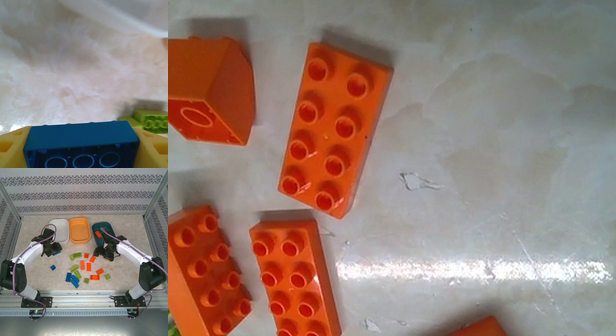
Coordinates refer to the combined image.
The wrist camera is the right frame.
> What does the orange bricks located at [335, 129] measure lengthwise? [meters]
around 0.062 m
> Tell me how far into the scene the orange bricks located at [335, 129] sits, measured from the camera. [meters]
That's 0.161 m.
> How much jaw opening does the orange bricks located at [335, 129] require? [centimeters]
Maybe 3.2 cm.
